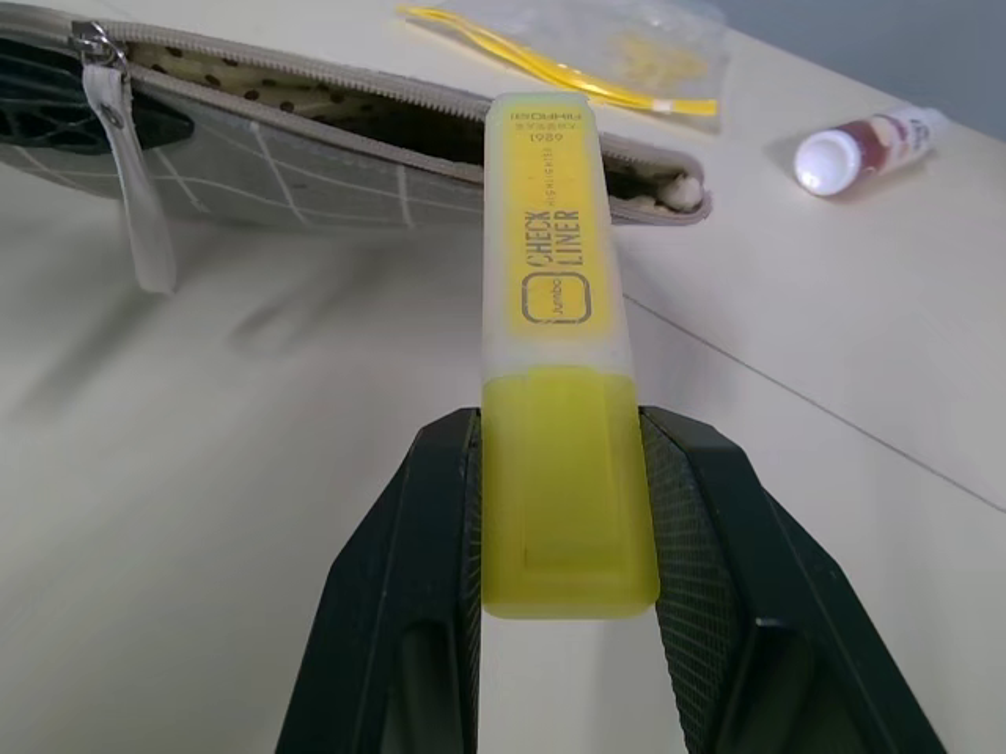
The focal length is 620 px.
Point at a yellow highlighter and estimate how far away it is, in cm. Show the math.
Pixel: (558, 363)
Endpoints: (482, 356), (629, 354)
Size in the image = sqrt((629 - 482)^2 + (356 - 354)^2) = 147 px
Actual size ≈ 2.4 cm
Distance = focal length * actual size / size in the image = 620 * 2.4 / 147 = 10.1 cm
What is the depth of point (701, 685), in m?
0.07
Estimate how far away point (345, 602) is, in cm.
6.0
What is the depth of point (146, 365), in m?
0.22
